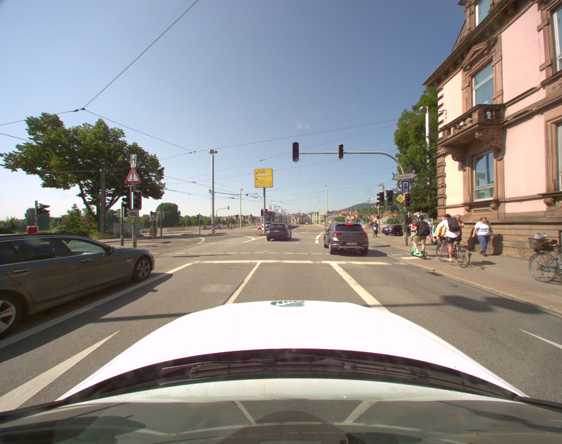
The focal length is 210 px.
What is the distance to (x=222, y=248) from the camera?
12.5 meters

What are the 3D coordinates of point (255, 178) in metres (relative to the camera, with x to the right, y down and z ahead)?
(-3.68, -5.20, 26.25)

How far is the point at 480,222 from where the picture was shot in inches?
355

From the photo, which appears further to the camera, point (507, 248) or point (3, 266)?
point (507, 248)

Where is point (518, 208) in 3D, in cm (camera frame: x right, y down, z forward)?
(925, -49, 833)

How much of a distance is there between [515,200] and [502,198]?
468 mm

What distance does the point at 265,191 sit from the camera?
26.5 m

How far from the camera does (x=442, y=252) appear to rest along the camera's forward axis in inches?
310

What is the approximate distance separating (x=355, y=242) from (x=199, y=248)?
9.00 m

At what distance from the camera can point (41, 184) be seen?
23.5 metres

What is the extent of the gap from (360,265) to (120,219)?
15.8 m

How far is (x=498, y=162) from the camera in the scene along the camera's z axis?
9.04 m

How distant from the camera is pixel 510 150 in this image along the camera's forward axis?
28.3ft

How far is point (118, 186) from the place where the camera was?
1144 inches

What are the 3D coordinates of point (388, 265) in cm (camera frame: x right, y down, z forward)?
(368, 156, 748)

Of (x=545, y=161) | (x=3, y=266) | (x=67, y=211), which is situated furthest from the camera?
(x=67, y=211)

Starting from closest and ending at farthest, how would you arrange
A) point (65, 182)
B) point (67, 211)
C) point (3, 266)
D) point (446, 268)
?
point (3, 266) < point (446, 268) < point (65, 182) < point (67, 211)

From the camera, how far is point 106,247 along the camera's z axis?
4.90 m

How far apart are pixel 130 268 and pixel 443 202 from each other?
49.5 feet

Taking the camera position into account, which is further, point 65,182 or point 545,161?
point 65,182

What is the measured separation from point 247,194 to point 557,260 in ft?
91.6

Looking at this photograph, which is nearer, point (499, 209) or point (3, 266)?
point (3, 266)

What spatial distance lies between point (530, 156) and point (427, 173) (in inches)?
400
